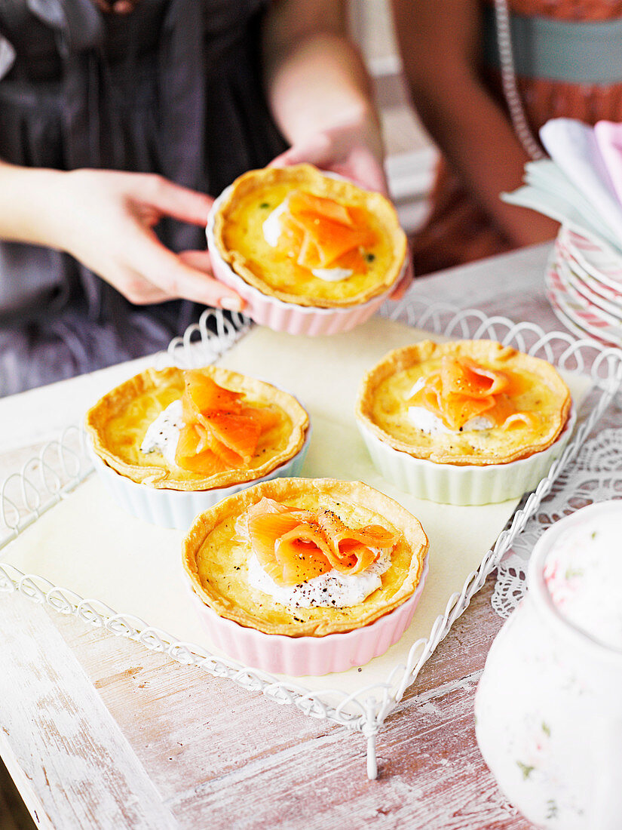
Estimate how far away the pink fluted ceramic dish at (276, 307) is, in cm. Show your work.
Endpoints: (206, 219), (397, 293)
Real size ~ 12.4 cm
Size in the image = sqrt((397 - 206)**2 + (293 - 219)**2) = 205 px
Focal length ~ 1340 px
Distance from the camera = focal length * real size / size in the image = 1340 * 12.4 / 205 = 81.1 cm
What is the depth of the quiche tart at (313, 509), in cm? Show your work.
Endpoints: (182, 550), (427, 550)
Real size ~ 11.9 cm
Size in the image = 427 - 182 = 245 px
Distance from the camera = focal length * real size / size in the image = 1340 * 11.9 / 245 = 65.1 cm
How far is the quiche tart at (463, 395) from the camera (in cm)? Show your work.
Endpoints: (356, 406), (571, 405)
Real size ~ 12.0 cm
Size in the image = sqrt((571 - 356)**2 + (406 - 405)**2) = 215 px
Distance from the camera = focal length * real size / size in the image = 1340 * 12.0 / 215 = 74.8 cm
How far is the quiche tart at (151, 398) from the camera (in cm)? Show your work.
Endpoints: (85, 427), (308, 427)
Real size ~ 12.2 cm
Size in the image = 308 - 85 = 223 px
Distance from the camera = focal length * real size / size in the image = 1340 * 12.2 / 223 = 73.3 cm
